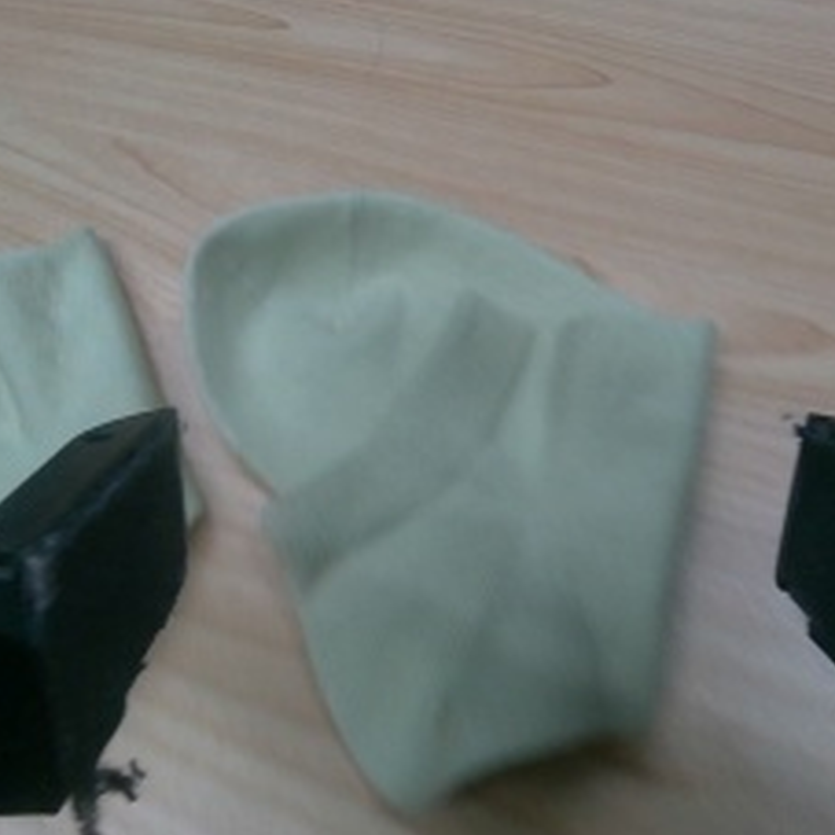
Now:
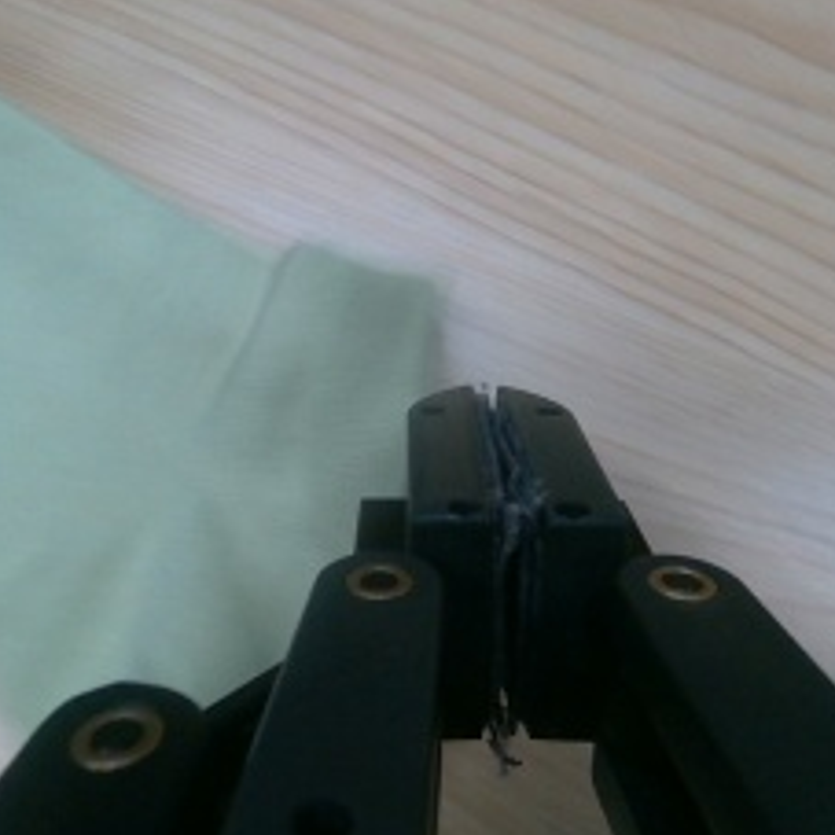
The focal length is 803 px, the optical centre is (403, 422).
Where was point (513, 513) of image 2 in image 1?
on the gripper
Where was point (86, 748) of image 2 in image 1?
on the gripper
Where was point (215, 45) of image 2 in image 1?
out of view
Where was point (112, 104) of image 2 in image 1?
out of view
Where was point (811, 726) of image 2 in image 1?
on the gripper
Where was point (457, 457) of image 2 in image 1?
on the gripper
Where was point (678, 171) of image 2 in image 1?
out of view
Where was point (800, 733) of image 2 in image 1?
on the gripper
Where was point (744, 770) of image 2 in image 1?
on the gripper
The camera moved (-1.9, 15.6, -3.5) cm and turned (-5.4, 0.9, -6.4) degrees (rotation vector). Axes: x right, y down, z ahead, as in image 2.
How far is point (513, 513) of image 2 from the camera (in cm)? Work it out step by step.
In image 1: it moves with the camera, so can't triangulate
Depth ~ 8.0 cm
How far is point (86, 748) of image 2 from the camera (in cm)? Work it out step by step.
In image 1: it moves with the camera, so can't triangulate
Depth ~ 5.7 cm
